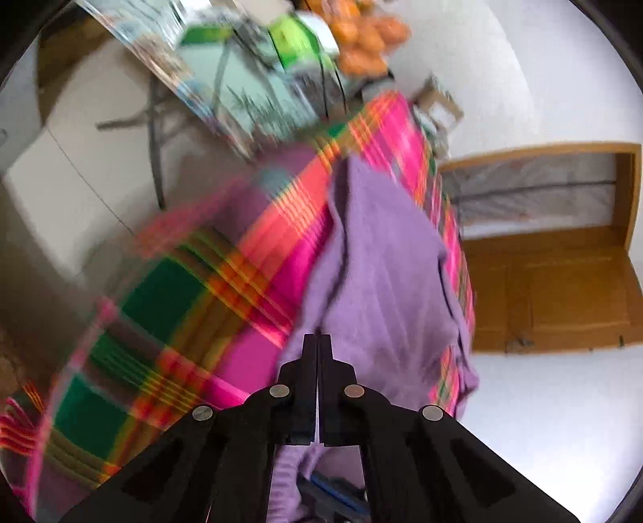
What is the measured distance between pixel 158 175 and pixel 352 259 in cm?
73.3

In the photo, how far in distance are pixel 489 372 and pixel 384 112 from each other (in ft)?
5.246

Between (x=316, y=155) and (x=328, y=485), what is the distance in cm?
22.4

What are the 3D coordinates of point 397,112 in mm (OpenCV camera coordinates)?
(127, -269, 330)

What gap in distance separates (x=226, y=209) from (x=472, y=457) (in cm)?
14.4

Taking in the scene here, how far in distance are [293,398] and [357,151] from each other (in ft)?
0.719

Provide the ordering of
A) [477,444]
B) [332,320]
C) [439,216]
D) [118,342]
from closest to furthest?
1. [477,444]
2. [118,342]
3. [332,320]
4. [439,216]

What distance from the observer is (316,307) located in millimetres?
157

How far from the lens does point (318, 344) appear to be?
0.105 meters

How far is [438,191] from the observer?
0.443 m

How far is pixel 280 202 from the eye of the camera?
14.6cm

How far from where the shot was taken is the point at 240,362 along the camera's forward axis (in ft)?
0.396

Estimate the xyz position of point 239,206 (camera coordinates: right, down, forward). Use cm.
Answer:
(-4.4, -3.8, 12.5)

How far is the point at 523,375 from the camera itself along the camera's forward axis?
1052mm

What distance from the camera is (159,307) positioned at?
0.302 ft

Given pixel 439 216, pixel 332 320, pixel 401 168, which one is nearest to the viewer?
pixel 332 320

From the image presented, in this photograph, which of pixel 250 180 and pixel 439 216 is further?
pixel 439 216

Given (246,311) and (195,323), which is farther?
(246,311)

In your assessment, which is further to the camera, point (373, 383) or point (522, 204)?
point (522, 204)

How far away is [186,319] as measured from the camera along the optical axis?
0.101m

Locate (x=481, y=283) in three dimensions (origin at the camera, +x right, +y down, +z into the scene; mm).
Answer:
(1093, 43, 1437)

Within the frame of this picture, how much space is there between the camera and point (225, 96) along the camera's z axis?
236 mm

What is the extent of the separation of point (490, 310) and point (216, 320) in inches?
62.94
